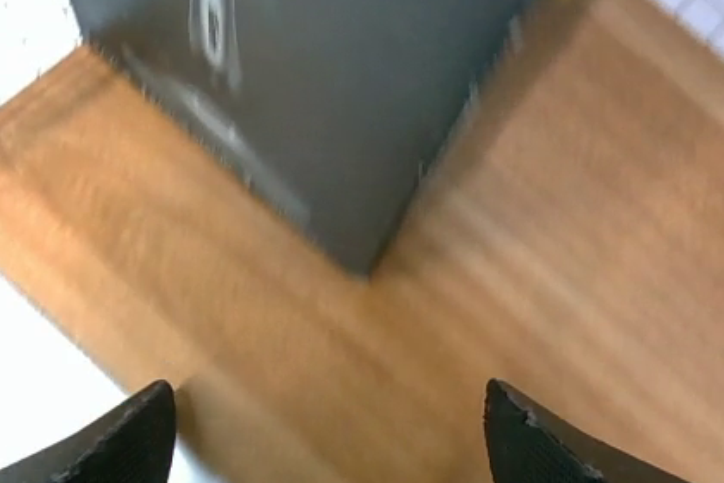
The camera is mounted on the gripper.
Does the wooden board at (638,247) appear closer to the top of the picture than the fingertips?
Yes.
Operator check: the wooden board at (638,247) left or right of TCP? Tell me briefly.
right
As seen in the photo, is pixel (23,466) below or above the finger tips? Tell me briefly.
Pixel (23,466) appears below the finger tips in the photo.
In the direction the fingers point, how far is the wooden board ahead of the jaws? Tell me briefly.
5.0 centimetres or so.
